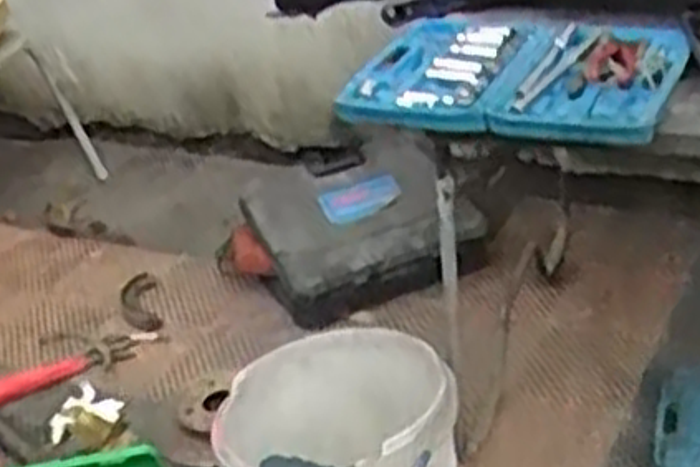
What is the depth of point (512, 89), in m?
1.301
